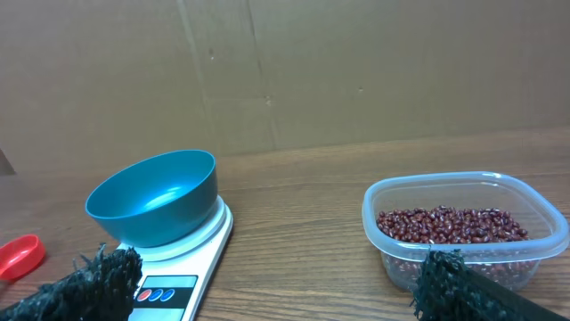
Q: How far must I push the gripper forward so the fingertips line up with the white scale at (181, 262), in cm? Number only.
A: 18.9
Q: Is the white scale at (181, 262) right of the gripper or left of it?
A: left
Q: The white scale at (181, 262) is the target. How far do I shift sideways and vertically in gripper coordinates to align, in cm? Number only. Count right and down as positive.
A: [-12.2, 18.4]
